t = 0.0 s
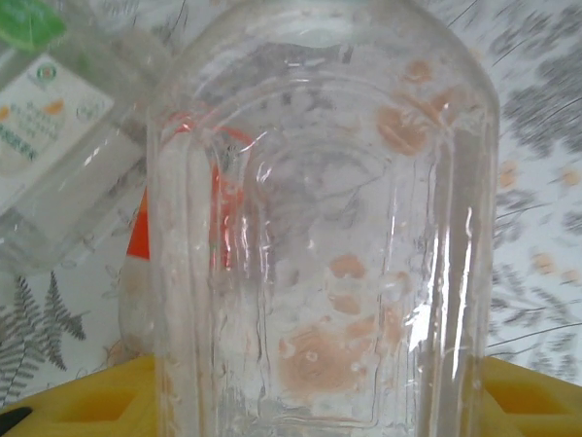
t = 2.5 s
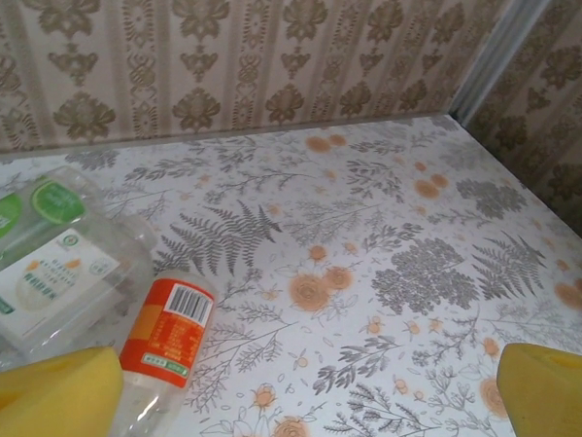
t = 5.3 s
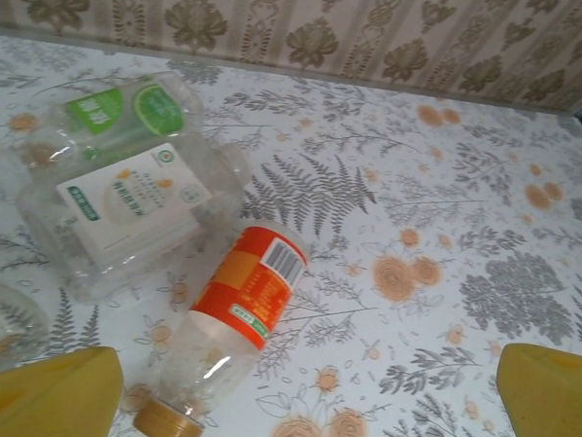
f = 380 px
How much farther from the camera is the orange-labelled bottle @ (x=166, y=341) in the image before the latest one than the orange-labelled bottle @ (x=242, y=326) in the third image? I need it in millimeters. 39
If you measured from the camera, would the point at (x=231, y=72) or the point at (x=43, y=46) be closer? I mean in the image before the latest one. point at (x=43, y=46)
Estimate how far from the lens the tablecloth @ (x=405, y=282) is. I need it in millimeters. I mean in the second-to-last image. 448
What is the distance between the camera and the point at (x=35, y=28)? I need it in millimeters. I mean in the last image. 407
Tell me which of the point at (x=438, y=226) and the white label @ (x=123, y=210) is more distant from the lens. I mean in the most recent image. point at (x=438, y=226)
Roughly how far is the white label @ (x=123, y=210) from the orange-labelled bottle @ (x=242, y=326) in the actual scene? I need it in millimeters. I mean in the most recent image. 114
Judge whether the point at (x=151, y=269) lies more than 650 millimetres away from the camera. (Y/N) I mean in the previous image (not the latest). N
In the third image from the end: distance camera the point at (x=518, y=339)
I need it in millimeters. 226
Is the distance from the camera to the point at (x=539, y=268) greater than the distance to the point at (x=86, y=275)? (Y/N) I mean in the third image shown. Y
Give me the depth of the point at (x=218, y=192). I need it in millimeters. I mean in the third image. 293
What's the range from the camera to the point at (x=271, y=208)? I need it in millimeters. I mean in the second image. 479
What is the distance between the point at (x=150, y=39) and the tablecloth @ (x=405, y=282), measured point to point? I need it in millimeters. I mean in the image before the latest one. 415
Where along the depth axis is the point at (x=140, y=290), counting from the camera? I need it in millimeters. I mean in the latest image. 289
